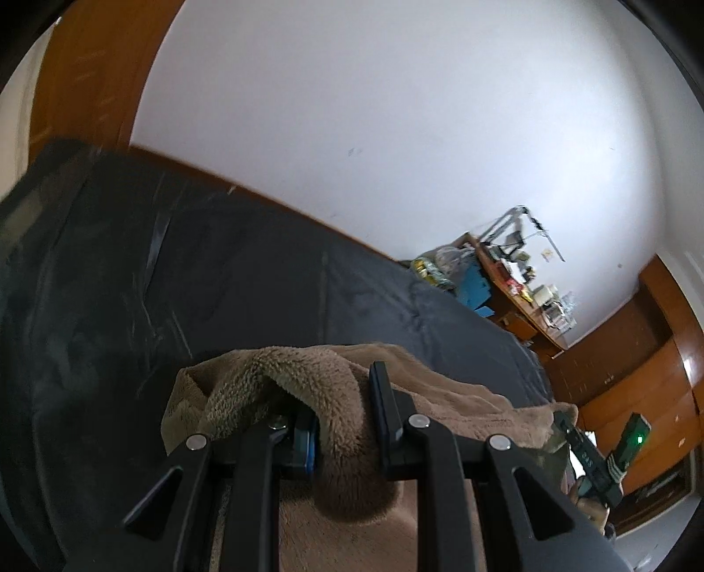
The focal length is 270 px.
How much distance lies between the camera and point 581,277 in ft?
6.363

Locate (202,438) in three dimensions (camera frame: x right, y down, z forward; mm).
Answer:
(-47, 44, 72)

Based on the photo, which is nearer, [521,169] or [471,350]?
[471,350]

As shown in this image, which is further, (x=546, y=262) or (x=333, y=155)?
(x=546, y=262)

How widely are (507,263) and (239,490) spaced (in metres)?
1.785

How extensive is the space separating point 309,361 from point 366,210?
1.358 m

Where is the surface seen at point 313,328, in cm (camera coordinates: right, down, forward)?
(-3.2, 2.5, 25.6)

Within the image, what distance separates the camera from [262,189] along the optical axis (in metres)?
1.187

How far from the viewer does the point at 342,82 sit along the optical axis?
833 millimetres

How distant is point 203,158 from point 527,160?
167.3 centimetres

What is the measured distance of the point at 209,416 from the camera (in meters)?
0.096

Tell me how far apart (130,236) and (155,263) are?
4.2 cm

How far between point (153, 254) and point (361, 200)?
1236 mm

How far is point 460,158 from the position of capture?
114.3cm

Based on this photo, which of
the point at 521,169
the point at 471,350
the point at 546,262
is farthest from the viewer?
the point at 546,262

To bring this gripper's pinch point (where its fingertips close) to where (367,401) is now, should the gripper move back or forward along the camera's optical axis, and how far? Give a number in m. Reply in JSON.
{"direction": "back", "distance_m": 0.031}

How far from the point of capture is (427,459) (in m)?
0.065

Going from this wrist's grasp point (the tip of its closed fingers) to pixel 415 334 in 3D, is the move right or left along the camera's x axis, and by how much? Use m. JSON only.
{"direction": "right", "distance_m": 0.089}

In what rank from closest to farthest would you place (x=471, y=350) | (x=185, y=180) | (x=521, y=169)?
1. (x=185, y=180)
2. (x=471, y=350)
3. (x=521, y=169)

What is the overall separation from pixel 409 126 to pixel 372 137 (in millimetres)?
182

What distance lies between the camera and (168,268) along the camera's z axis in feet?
0.631

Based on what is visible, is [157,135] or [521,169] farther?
[521,169]

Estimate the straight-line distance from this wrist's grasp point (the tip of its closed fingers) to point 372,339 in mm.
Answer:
167

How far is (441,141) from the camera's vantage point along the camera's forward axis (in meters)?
1.070

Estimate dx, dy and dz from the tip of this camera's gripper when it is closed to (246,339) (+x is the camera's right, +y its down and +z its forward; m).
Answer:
(-0.080, -0.006, 0.075)

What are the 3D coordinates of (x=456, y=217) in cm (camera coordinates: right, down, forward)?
(62.6, -48.6, 143.3)

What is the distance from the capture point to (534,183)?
1240 mm
